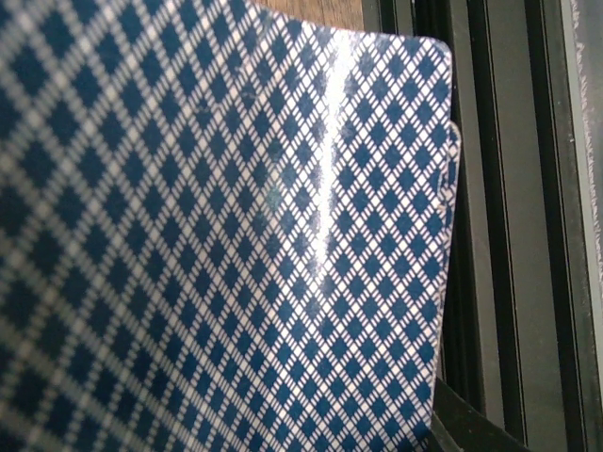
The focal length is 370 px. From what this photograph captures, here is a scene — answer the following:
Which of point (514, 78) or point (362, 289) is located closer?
point (362, 289)

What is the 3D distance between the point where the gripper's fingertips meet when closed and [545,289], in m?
0.127

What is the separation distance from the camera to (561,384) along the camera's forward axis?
163 millimetres

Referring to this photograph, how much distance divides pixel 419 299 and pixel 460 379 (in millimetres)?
126

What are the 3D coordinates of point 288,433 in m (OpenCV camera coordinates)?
(-0.003, 0.032, 0.057)

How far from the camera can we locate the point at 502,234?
0.163m

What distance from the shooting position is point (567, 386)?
0.164m

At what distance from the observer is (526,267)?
0.163 metres

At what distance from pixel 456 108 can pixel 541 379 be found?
12.6cm

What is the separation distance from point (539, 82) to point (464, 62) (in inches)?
1.50

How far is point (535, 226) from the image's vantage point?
0.164m

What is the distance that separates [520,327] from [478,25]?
0.137 meters

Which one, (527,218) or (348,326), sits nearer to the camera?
(348,326)

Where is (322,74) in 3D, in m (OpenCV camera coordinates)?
(0.003, -0.023, 0.054)

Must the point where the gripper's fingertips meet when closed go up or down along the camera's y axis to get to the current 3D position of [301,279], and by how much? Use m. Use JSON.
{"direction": "up", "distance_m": 0.027}

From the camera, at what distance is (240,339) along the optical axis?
56 millimetres

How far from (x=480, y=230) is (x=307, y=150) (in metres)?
0.131

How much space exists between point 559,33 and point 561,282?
11.6 cm

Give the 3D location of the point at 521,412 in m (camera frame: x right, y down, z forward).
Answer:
(0.094, 0.080, 0.159)

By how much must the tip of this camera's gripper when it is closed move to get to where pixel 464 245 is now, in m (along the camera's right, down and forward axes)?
(0.070, -0.028, 0.066)

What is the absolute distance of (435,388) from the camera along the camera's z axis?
6.5cm

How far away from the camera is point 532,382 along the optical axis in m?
0.161

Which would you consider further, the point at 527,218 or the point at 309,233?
the point at 527,218

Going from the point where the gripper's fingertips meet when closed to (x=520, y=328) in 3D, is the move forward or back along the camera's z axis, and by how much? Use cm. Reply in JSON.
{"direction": "forward", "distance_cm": 6.6}

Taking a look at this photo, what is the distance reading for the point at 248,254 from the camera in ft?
0.180
